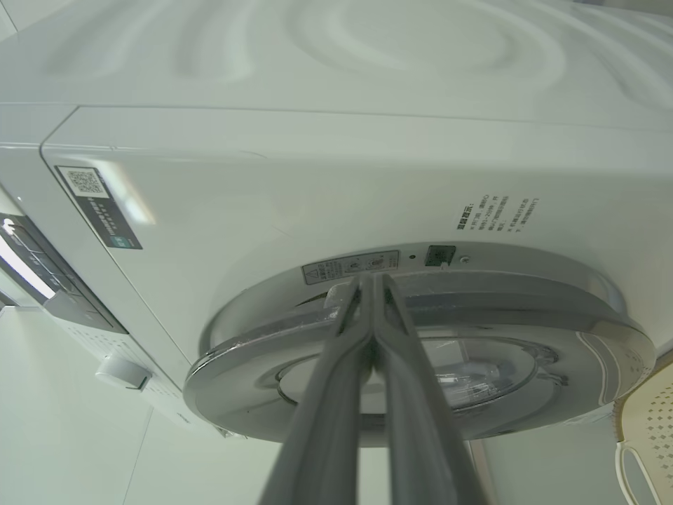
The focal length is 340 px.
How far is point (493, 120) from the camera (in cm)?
23.4
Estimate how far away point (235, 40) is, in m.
0.270
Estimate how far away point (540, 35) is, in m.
0.390
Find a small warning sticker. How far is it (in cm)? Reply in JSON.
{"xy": [499, 212], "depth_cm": 21.7}
